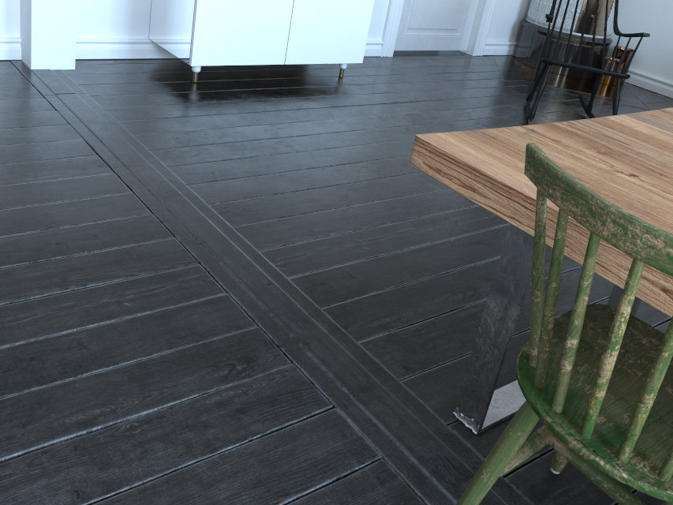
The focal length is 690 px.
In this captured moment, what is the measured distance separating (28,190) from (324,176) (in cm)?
115

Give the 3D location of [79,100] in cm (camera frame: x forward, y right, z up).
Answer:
(318, -121, 71)

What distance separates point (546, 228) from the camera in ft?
3.72

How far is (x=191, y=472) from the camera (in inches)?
57.6

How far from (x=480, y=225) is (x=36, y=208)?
64.1 inches

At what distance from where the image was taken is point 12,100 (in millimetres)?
3051

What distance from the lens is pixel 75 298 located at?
189 cm

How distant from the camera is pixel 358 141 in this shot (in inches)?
132

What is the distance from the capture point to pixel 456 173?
49.6 inches

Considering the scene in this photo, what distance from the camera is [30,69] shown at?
3.46m

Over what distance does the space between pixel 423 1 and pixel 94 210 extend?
12.1 feet

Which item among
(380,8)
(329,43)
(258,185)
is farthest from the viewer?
(380,8)

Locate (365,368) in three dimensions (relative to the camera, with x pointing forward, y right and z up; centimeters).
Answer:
(185, 8, -30)

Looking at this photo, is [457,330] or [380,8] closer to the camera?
[457,330]

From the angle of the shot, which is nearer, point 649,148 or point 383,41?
point 649,148

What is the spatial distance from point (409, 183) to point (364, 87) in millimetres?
1459

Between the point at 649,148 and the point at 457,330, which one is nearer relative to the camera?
the point at 649,148

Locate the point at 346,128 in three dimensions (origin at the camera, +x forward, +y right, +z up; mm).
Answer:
(3513, 53, 635)

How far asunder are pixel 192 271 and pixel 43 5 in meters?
2.05

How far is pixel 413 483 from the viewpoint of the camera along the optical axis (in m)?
1.54

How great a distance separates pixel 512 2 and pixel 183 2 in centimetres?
329

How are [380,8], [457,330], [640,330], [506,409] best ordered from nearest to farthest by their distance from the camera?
[640,330]
[506,409]
[457,330]
[380,8]

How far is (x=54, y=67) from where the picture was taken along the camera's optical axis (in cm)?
352
